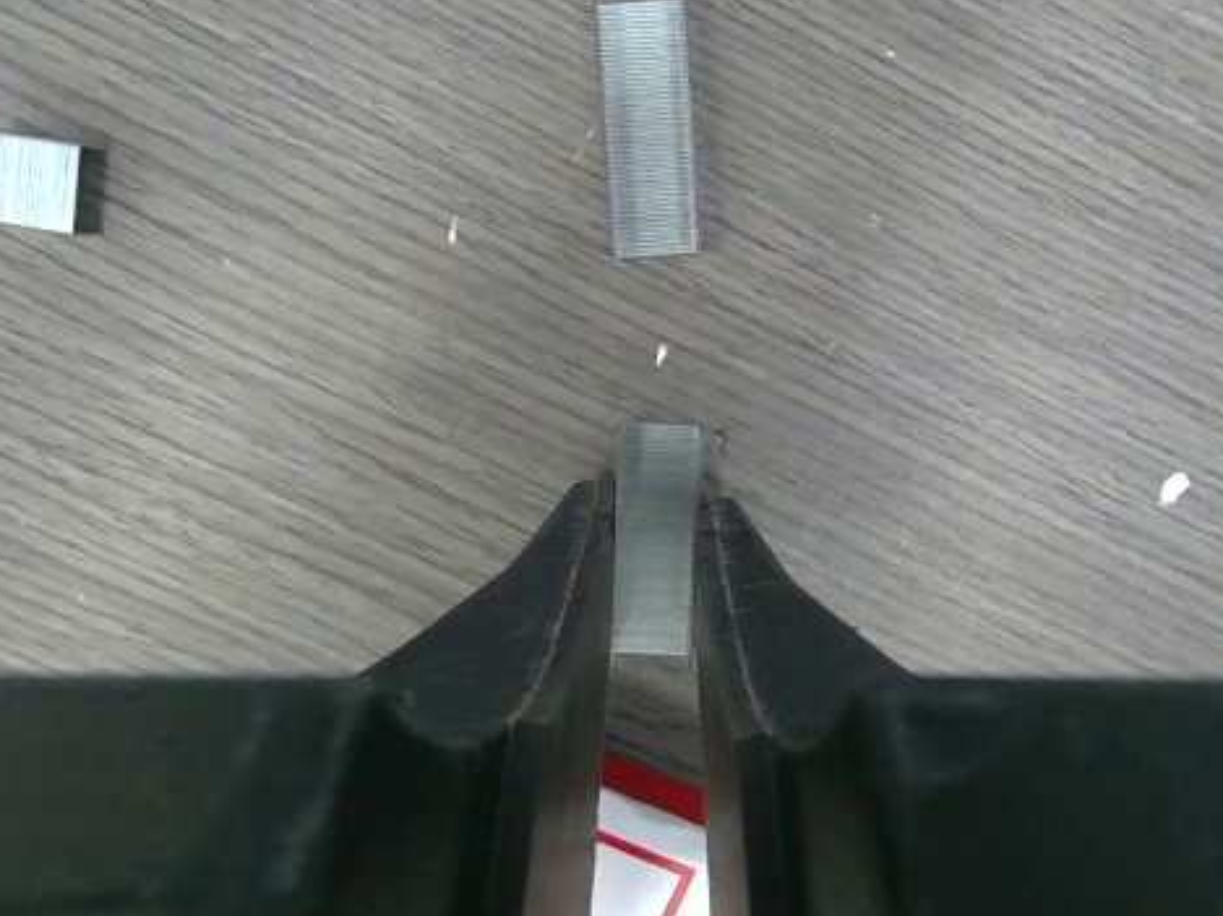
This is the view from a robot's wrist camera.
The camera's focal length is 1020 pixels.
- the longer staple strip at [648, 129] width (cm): 1.3
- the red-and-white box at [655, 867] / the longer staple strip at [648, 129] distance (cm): 10.6
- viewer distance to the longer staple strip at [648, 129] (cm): 14.5
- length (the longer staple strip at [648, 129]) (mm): 36
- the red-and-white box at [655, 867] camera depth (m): 0.147
